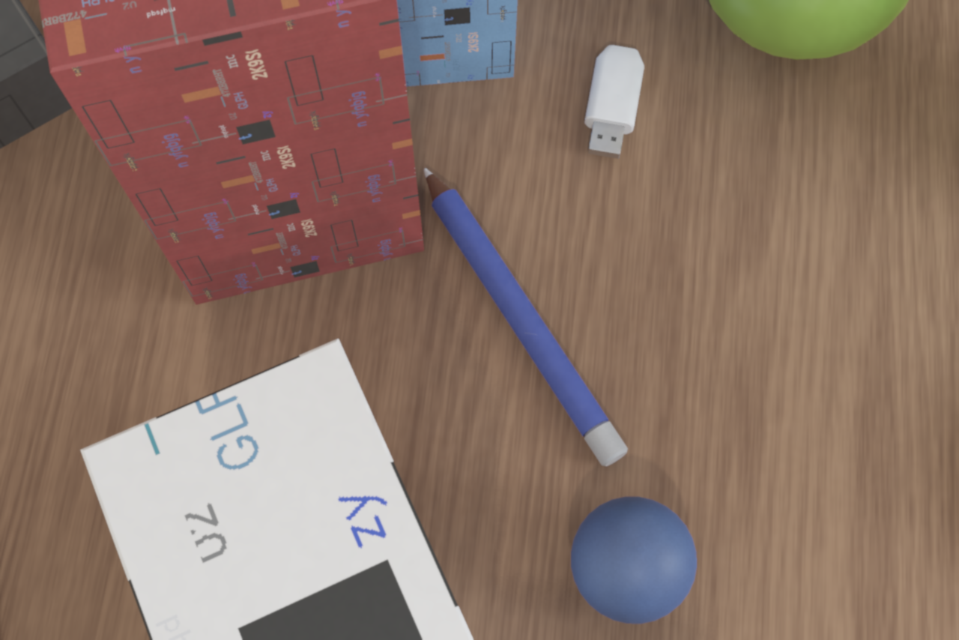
### Give me the range from the camera to the plug at (613,99).
A) 47.7 cm B) 22.3 cm
A) 47.7 cm

### Measure the straight-line distance from the ball at (633,560) to the spot at pixel (267,512).
A) 7.4 cm B) 14.7 cm
B) 14.7 cm

### Compare the depth of the pen at (526,323) and the spot at pixel (275,609). Which is farther?
A) the spot at pixel (275,609) B) the pen at (526,323)
B) the pen at (526,323)

### Check whether the distance from the camera to the ball at (633,560) is below 50 cm.
A) Yes B) No
A) Yes

